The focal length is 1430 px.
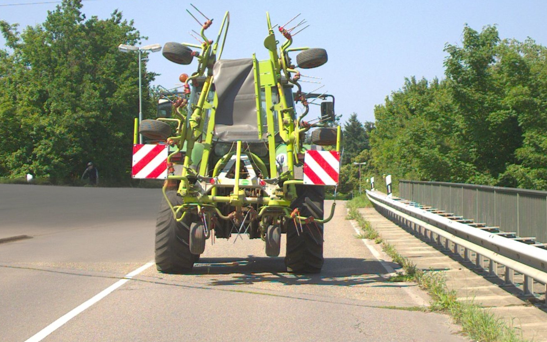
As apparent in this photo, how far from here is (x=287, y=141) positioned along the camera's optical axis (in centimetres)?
1754

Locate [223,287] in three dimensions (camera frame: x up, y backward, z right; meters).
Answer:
(-1.42, -17.52, -0.61)

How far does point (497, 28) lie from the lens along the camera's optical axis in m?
45.0

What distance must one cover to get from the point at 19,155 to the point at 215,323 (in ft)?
174

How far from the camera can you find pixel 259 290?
17.2 meters

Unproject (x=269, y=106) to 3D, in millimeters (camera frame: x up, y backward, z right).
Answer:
(758, -16806, -52)

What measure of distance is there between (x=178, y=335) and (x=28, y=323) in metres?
1.76

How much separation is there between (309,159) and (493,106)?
2520 cm

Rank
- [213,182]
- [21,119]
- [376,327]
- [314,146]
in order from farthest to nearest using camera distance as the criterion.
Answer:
1. [21,119]
2. [314,146]
3. [213,182]
4. [376,327]

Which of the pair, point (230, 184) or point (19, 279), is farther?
point (19, 279)

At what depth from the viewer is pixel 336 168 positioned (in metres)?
16.8

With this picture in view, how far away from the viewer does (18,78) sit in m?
73.8

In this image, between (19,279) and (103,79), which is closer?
(19,279)

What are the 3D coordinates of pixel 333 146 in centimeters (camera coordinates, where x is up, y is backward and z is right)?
(32, -1884, 79)

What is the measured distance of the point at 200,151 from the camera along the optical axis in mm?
17526

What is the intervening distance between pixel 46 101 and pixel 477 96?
33268 millimetres

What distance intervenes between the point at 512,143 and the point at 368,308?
29537 mm

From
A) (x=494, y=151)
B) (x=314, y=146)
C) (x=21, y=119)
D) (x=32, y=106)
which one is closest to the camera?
(x=314, y=146)

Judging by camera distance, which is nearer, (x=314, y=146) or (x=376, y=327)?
(x=376, y=327)

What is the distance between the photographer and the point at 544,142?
139ft

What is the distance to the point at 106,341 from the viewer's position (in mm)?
12379

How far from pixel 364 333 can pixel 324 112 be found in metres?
5.01

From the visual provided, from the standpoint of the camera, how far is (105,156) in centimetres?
7308
